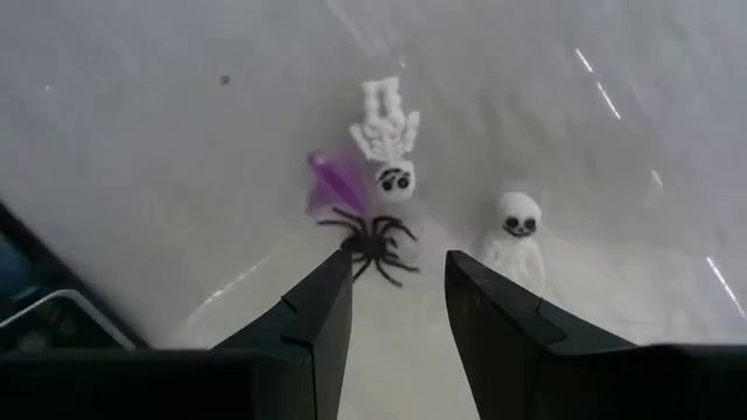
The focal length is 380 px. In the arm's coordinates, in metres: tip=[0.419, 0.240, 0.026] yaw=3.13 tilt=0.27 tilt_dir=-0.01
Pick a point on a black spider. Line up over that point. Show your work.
Black spider: pixel (372, 243)
Going straight down, the gripper lands at: (418, 246)
Gap right in the picture ~ -0.015 m
Gap up in the picture ~ 0.000 m
Picture right, in the arm's axes = (cos(yaw), sin(yaw)) = (cos(3.13), sin(3.13)) = (-1.000, 0.012)
Picture up, in the arm's axes = (-sin(yaw), cos(yaw)) = (-0.012, -1.000)
Move = gap right * picture right + gap up * picture up = -0.015 * (-1.000, 0.012) + 0.000 * (-0.012, -1.000) = (0.015, 0.000) m
Goal = tip + move = (0.419, 0.240) + (0.015, 0.000) = (0.434, 0.240) m
Distance to move = sqrt(0.015**2 + 0.000**2) = 0.015 m
Lined up before moving (within 0.02 m)? 0.015 < 0.02, so yes
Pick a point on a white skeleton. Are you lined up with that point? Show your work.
White skeleton: pixel (385, 132)
Going straight down, the gripper lands at: (418, 246)
Gap right in the picture ~ -0.010 m
Gap up in the picture ~ 0.038 m
Picture right, in the arm's axes = (cos(yaw), sin(yaw)) = (cos(3.13), sin(3.13)) = (-1.000, 0.012)
Picture up, in the arm's axes = (-sin(yaw), cos(yaw)) = (-0.012, -1.000)
Move = gap right * picture right + gap up * picture up = -0.010 * (-1.000, 0.012) + 0.038 * (-0.012, -1.000) = (0.010, -0.038) m
Goal = tip + move = (0.419, 0.240) + (0.010, -0.038) = (0.429, 0.202) m
Distance to move = sqrt(0.010**2 + (-0.038)**2) = 0.039 m
Lined up (within 0.02 m)? 0.039 >= 0.02, so no
